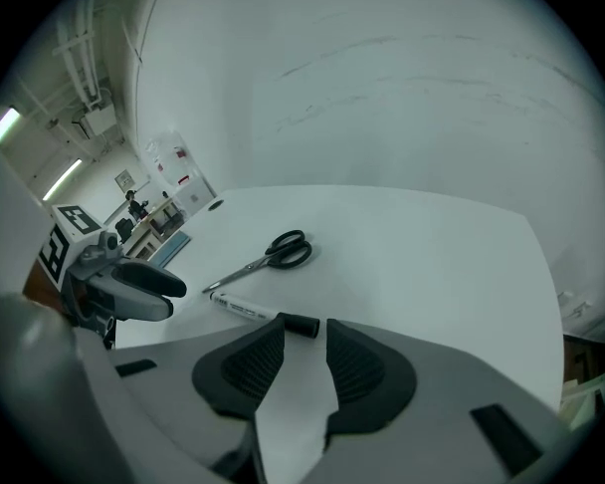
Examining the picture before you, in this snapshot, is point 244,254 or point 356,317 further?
point 244,254

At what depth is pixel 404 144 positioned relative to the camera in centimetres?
30.4

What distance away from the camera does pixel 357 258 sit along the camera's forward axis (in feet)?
0.547

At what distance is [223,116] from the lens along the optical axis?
553 millimetres

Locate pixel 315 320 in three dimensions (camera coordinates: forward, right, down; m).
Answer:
(0.118, 0.011, 0.066)

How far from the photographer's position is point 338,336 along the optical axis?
85 mm

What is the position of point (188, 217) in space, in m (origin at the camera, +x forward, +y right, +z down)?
(1.202, -1.063, -0.231)

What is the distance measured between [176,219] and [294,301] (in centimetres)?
476.1

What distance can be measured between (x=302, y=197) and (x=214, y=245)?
0.212 meters

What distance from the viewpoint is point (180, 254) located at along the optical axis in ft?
1.057

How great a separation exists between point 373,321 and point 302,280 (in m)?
0.086

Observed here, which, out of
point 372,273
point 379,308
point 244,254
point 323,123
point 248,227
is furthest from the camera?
point 323,123

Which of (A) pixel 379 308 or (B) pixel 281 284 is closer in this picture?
(A) pixel 379 308

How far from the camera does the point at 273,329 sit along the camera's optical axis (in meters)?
0.090

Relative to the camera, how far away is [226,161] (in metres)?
0.792

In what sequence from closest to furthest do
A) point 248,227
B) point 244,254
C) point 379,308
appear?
1. point 379,308
2. point 244,254
3. point 248,227

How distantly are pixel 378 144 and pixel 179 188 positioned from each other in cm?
141.7

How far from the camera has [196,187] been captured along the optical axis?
1105mm

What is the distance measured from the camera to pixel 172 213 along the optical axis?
11.571 feet

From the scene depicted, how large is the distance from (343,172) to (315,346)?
1.605 feet

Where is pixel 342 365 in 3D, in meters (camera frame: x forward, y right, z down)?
(0.077, 0.025, 0.078)

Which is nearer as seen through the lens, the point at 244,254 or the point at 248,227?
the point at 244,254

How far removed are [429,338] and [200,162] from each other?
147.4 centimetres
